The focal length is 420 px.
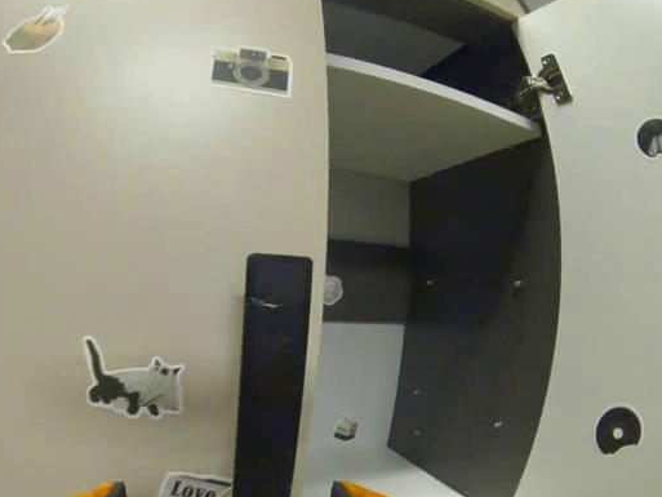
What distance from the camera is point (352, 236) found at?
56.4 centimetres

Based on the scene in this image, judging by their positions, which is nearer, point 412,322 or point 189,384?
point 189,384

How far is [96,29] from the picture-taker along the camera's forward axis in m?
0.187

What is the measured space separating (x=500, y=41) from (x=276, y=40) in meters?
0.304

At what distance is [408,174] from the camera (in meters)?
0.565

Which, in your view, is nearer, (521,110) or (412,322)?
(521,110)

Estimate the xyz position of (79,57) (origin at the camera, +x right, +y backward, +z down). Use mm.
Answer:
(-130, -181, -132)

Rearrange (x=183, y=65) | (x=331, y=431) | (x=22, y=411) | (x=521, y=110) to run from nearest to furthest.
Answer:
1. (x=22, y=411)
2. (x=183, y=65)
3. (x=521, y=110)
4. (x=331, y=431)

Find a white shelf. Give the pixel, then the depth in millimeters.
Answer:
(412,115), 372 millimeters

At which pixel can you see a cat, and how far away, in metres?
(134, 380), 0.174 metres

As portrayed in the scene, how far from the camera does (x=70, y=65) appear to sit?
7.03 inches

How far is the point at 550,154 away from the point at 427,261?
0.249 meters

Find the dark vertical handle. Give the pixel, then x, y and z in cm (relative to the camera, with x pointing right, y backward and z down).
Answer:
(274, 380), at (-2.3, -17.1, 6.5)

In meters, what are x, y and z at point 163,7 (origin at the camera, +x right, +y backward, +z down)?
(-0.090, -0.206, -0.180)

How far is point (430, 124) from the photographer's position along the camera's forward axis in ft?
1.272

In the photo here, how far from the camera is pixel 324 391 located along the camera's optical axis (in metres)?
0.538

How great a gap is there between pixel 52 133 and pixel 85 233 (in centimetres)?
6.6

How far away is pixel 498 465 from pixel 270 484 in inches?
11.90

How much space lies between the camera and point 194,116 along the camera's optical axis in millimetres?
202

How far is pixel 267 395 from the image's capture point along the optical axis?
0.555 feet
